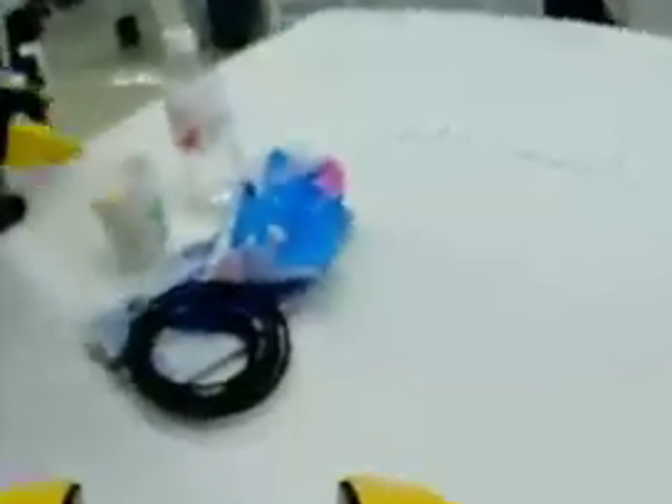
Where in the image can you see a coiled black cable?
(206,342)

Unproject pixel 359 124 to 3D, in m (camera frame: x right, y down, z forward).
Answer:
(0.033, -0.155, 0.634)

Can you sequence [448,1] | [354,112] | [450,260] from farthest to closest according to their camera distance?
[448,1], [354,112], [450,260]

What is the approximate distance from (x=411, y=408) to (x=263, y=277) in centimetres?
14.1

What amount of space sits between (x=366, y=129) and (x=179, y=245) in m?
0.28

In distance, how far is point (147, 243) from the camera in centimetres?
43.8

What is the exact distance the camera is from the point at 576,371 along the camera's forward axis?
1.024ft

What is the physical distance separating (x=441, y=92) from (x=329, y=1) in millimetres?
2186

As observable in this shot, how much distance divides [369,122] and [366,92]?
0.339ft

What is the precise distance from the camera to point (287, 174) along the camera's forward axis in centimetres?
44.8

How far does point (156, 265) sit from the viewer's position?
0.45 metres

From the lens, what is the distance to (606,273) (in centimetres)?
37.8

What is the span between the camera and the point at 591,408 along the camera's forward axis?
0.946ft

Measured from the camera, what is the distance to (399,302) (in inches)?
15.14

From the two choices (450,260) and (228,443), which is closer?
(228,443)

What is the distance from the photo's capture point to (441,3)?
113.4cm

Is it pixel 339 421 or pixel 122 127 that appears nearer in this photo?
pixel 339 421

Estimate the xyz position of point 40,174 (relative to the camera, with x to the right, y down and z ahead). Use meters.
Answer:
(-0.420, -0.115, 0.662)
